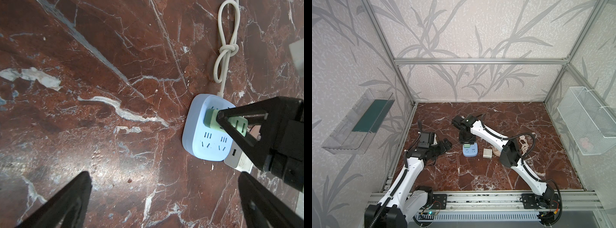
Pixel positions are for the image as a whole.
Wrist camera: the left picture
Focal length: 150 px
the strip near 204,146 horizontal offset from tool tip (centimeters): right by 6
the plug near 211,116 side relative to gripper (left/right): right
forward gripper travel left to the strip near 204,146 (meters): 0.11
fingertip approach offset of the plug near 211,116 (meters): 0.11
